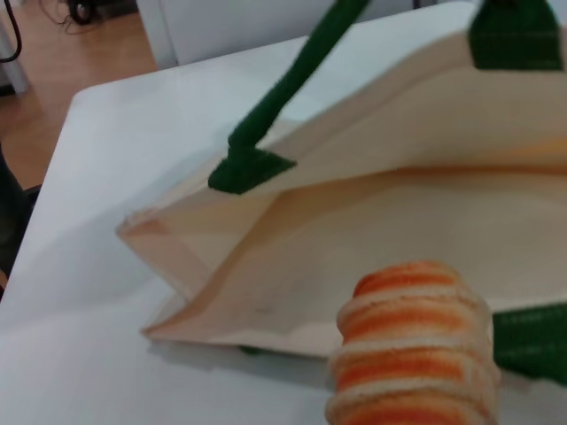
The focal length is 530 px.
closest to lens, the spot at (167,31) or the spot at (158,240): the spot at (158,240)
farther target (the spot at (66,329), the spot at (166,48)): the spot at (166,48)
camera distance the spot at (276,57) minus the spot at (144,364): 38.0 centimetres
the spot at (161,405) depth value: 34.6 centimetres
3D distance between the spot at (66,329) and the spot at (144,364): 7.4 centimetres
d(the spot at (167,31), the spot at (166,48)): 2.4 centimetres
